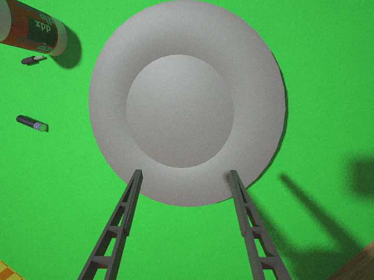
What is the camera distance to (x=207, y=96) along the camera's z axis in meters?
0.24

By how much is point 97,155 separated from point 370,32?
1.256 ft

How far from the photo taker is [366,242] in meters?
0.23

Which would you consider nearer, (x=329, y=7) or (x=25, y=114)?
(x=329, y=7)

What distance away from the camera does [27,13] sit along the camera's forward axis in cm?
22.0

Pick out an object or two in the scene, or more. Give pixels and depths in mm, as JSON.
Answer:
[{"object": "bottle", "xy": [30, 28], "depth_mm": 225}, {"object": "battery", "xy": [31, 123], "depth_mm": 308}, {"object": "plug", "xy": [31, 60], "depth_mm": 286}, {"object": "plate", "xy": [187, 102], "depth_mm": 245}]

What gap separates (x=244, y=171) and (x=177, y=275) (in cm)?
22.9

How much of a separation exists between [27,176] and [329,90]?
1.678 feet

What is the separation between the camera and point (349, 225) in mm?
231

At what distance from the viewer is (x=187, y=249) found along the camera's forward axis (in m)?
0.30

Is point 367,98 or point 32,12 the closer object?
point 367,98

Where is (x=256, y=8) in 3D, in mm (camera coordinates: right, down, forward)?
(78, -149, 207)

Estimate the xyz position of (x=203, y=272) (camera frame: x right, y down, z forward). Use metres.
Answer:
(0.027, 0.219, 0.302)

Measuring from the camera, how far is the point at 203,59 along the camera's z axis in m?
0.23

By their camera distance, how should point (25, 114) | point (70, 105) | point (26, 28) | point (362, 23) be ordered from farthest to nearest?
point (25, 114) → point (70, 105) → point (26, 28) → point (362, 23)

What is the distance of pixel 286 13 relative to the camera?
0.20 metres

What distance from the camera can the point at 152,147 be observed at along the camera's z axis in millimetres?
272

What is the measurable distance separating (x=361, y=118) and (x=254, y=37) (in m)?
0.15
